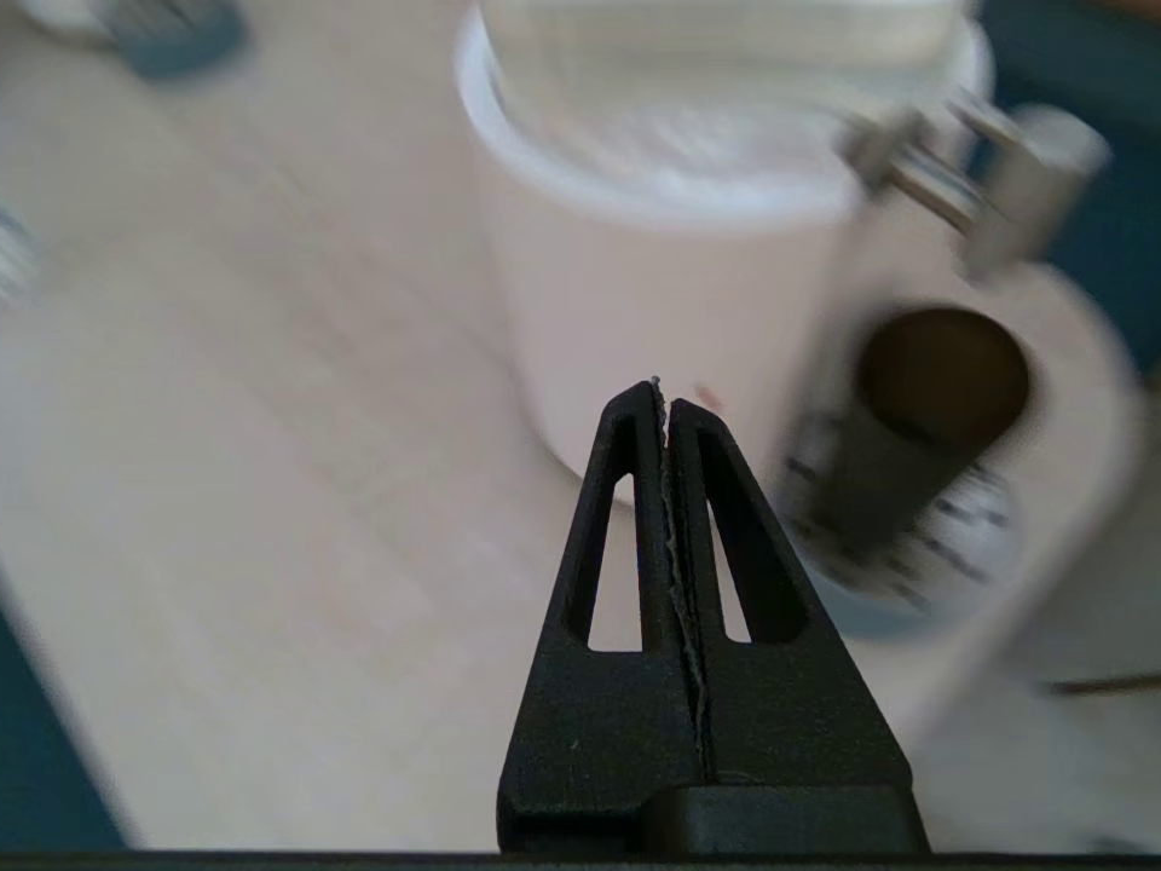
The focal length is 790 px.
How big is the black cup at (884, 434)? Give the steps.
Real size ≈ 13.0 cm
Opposite edges: (804, 513), (998, 324)
Size in pixels = √((998 − 804)² + (513 − 324)²) = 271 px
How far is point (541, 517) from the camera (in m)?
0.465
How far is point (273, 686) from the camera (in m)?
0.421
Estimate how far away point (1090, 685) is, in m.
1.025
